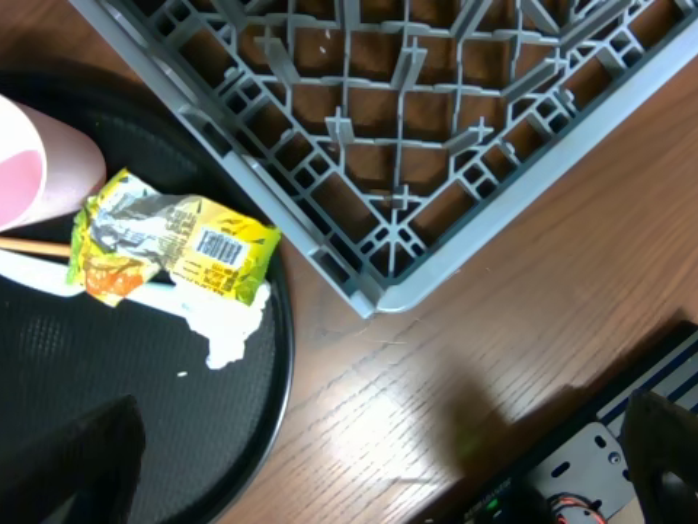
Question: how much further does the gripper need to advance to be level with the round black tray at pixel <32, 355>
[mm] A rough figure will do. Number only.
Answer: 204

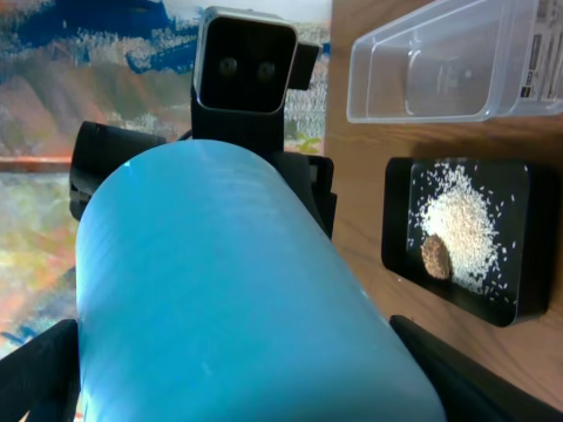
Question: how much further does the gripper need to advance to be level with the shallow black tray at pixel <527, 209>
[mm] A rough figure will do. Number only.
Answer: 272

